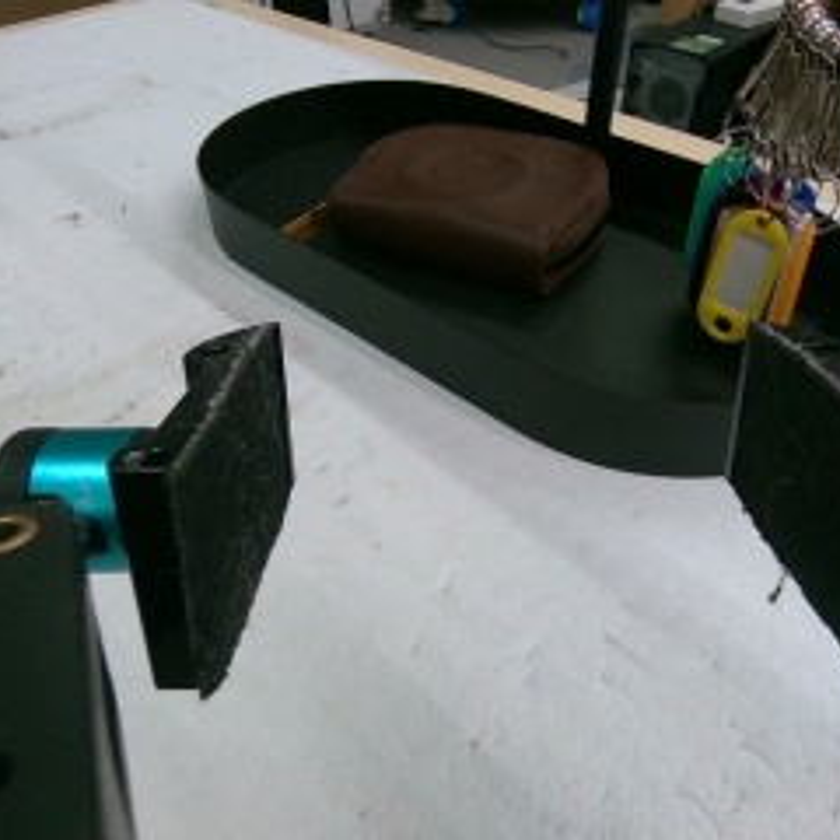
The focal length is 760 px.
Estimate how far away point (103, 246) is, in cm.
32.9
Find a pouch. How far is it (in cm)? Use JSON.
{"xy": [470, 194], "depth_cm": 30.4}
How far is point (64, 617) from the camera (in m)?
0.06
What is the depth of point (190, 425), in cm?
8.3
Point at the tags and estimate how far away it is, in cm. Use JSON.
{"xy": [743, 264], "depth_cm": 24.7}
